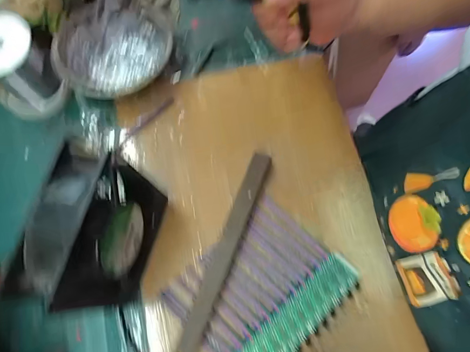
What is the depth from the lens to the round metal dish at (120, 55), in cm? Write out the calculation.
Edge pixels: (52, 49), (173, 49)
Actual size parallel to the image plane ≈ 14.0 cm
Size in pixels = 173 − 52 = 121 px
Focal length ≈ 310 px
Depth = focal length × actual size / size in pixels = 310 × 14.0 / 121 = 35.9 cm
